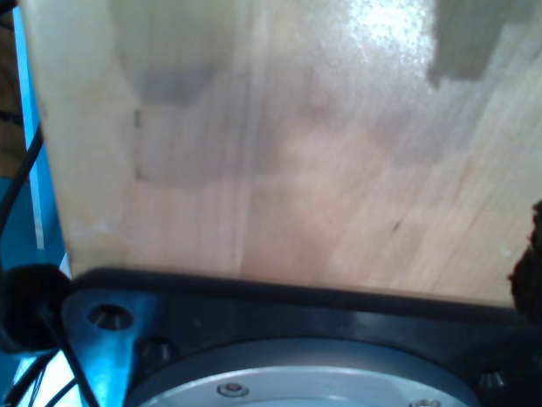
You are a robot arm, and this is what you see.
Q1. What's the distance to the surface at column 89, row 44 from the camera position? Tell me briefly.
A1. 3.7 inches, roughly.

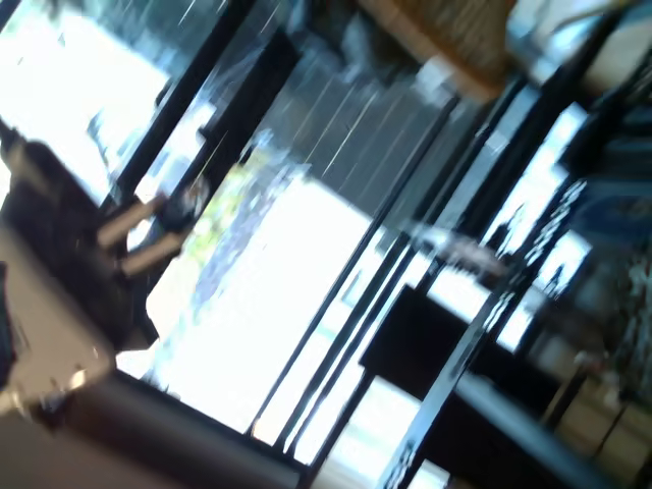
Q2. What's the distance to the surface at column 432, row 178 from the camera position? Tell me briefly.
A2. 120.2 inches, roughly.

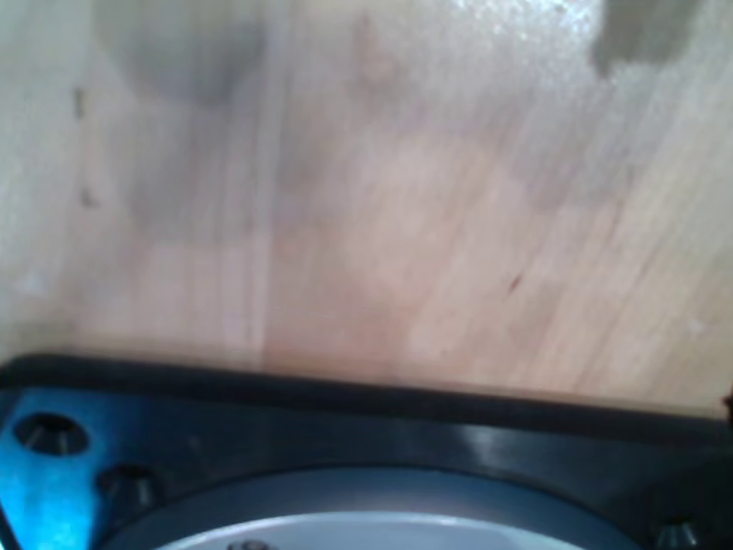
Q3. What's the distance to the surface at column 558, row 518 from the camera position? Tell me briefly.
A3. 5.6 inches, roughly.

